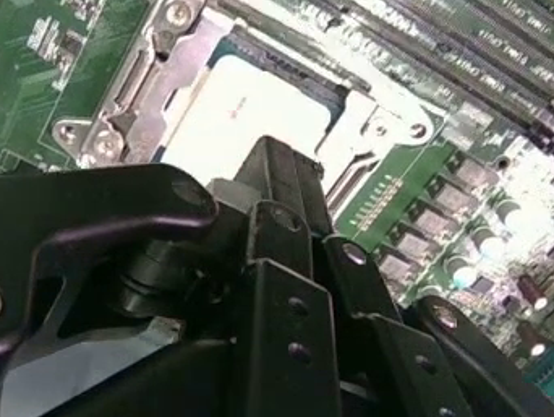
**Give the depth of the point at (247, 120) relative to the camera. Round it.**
roughly 19 centimetres

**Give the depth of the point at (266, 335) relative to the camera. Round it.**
roughly 9 centimetres

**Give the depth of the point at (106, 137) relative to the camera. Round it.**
roughly 19 centimetres

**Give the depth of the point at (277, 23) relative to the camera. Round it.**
roughly 18 centimetres

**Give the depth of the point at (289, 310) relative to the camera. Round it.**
roughly 9 centimetres

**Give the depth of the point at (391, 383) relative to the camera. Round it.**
roughly 9 centimetres

